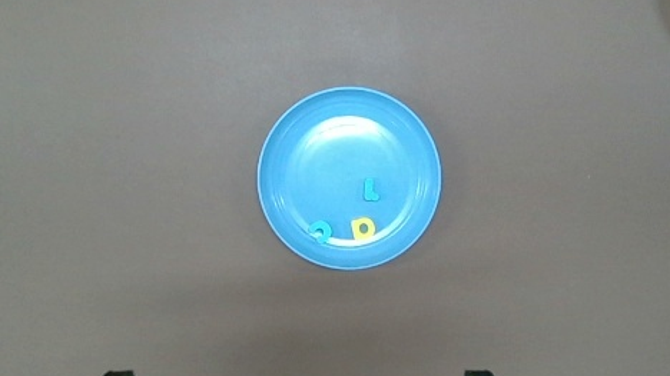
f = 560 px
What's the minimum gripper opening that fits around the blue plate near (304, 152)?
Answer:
approx. 7.8 in
